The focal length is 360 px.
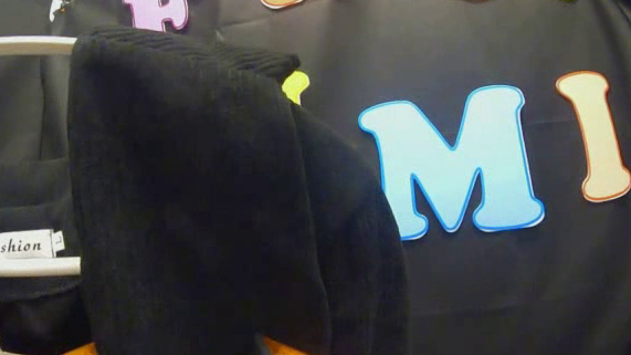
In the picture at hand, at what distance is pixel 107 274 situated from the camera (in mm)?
99

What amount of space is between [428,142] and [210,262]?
613 millimetres

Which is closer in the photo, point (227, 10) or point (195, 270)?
point (195, 270)

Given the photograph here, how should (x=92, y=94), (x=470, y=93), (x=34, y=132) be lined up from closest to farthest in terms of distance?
(x=92, y=94) < (x=470, y=93) < (x=34, y=132)

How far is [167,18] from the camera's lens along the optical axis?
0.84 meters

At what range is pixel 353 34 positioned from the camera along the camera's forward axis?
724 millimetres

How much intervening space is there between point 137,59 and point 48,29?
4.081ft

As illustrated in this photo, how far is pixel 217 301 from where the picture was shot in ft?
0.38

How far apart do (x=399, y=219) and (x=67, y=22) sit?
3.882 ft

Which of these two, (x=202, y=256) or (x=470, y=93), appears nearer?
(x=202, y=256)

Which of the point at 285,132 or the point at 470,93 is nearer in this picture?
the point at 285,132

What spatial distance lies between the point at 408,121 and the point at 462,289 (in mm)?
366

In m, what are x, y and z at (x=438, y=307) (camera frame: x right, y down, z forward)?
(0.252, 0.261, 0.601)

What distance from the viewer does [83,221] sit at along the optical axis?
97mm

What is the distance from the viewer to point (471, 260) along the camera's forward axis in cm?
60.4

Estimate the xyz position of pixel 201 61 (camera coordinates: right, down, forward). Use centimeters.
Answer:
(-3.7, -4.6, 11.2)

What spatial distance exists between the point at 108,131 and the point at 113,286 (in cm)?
6.1

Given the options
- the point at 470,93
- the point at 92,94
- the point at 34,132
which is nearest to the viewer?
the point at 92,94

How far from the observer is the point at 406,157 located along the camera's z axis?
2.188ft

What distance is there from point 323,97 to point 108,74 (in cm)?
65.0

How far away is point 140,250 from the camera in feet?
0.34

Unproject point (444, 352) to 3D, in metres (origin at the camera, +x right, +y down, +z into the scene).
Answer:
(0.286, 0.359, 0.580)

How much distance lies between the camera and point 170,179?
110mm
